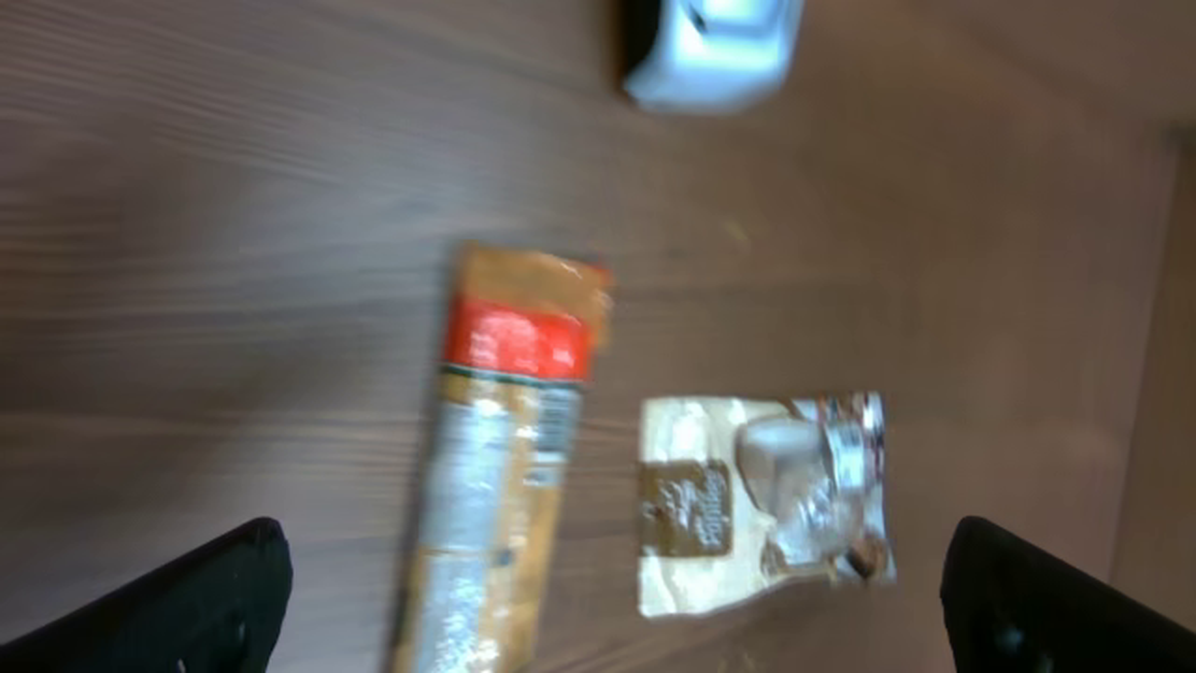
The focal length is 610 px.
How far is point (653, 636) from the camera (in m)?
0.45
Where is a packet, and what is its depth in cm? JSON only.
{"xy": [761, 470], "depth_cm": 47.4}
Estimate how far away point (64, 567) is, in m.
0.28
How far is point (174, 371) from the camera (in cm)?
29.4
